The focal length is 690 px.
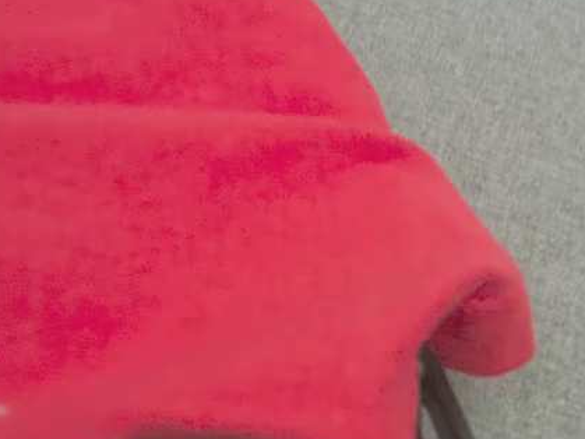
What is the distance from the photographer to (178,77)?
130mm

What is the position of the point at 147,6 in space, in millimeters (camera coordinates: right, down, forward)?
(-27, -39, 137)

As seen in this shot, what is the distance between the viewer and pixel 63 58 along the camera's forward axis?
0.130m

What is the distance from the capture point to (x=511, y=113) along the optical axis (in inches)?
7.14

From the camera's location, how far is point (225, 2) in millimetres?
139

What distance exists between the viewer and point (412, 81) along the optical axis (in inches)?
7.29

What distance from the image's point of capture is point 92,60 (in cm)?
13.0

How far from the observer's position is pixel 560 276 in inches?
5.80

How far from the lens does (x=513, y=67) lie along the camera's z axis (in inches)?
7.67

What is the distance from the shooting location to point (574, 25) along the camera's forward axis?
0.709ft

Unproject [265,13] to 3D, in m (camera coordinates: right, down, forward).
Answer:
(-0.005, -0.039, 0.139)

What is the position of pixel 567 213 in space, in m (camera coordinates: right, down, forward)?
(0.065, -0.002, 0.160)
